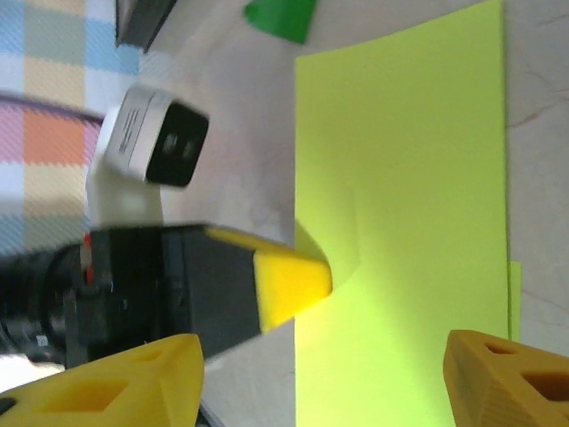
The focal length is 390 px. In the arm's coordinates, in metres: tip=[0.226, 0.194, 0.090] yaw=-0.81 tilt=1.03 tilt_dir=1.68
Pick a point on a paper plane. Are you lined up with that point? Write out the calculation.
Paper plane: at (411, 194)
Where the gripper would land if lowered straight down: (502, 313)
Error right in the picture ≈ -0.034 m
Error up in the picture ≈ 0.046 m
Picture right, in the arm's axes = (cos(yaw), sin(yaw)) = (cos(-0.81), sin(-0.81)) = (0.689, -0.724)
Picture up, in the arm's axes = (-sin(yaw), cos(yaw)) = (0.724, 0.689)
Move = error right · picture right + error up · picture up = -0.034 · (0.689, -0.724) + 0.046 · (0.724, 0.689) = (0.010, 0.056) m
New position = tip + move = (0.226, 0.194) + (0.010, 0.056) = (0.236, 0.250) m
Length of the move = √(0.010² + 0.056²) = 0.057 m
Lined up (within 0.02 m)? 0.057 ≥ 0.02, so no
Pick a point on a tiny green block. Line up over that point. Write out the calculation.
Tiny green block: at (281, 6)
Where the gripper would land if lowered straight down: (502, 313)
Error right in the picture ≈ -0.113 m
Error up in the picture ≈ 0.166 m
Picture right, in the arm's axes = (cos(yaw), sin(yaw)) = (cos(-0.81), sin(-0.81)) = (0.689, -0.724)
Picture up, in the arm's axes = (-sin(yaw), cos(yaw)) = (0.724, 0.689)
Move = error right · picture right + error up · picture up = -0.113 · (0.689, -0.724) + 0.166 · (0.724, 0.689) = (0.042, 0.196) m
New position = tip + move = (0.226, 0.194) + (0.042, 0.196) = (0.268, 0.390) m
Length of the move = √(0.042² + 0.196²) = 0.200 m
Already lined up (within 0.02 m)? 0.200 ≥ 0.02, so no
